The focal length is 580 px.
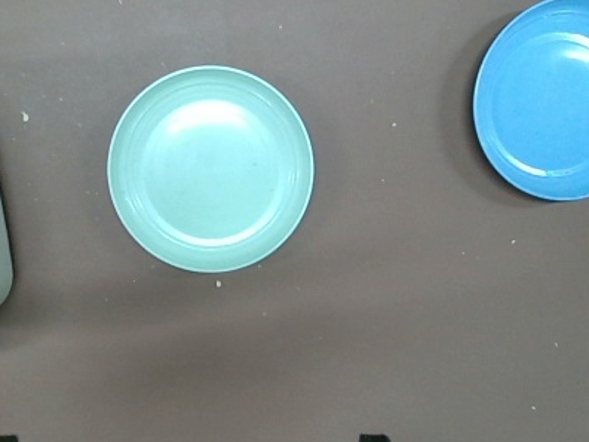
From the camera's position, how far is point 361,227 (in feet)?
1.98

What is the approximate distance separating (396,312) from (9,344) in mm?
408

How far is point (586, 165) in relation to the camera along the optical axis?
0.62 m

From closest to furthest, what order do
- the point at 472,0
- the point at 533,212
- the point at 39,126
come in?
the point at 39,126 → the point at 472,0 → the point at 533,212

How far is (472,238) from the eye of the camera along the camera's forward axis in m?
0.62

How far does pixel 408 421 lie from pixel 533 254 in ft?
0.73

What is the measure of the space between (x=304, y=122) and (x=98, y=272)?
0.846 ft

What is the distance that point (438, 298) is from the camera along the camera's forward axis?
0.63 m

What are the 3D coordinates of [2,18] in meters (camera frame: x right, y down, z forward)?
(-0.278, -0.193, 0.519)

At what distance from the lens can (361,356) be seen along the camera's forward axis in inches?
24.60

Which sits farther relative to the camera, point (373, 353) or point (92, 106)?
point (373, 353)

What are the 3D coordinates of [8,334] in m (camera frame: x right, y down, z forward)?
(-0.296, 0.118, 0.562)

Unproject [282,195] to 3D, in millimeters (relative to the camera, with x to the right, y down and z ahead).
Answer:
(-13, -26, 574)

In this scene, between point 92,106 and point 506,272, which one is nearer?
point 92,106

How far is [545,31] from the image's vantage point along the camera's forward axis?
595 millimetres

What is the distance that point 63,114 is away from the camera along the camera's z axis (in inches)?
21.30

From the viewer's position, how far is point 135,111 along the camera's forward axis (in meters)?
0.53

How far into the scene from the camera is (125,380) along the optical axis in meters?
0.59

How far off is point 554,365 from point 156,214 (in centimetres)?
46.2

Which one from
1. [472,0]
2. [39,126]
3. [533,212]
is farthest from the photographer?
[533,212]

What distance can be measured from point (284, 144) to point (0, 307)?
0.33m

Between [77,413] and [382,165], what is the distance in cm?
41.1

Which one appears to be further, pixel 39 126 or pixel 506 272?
pixel 506 272
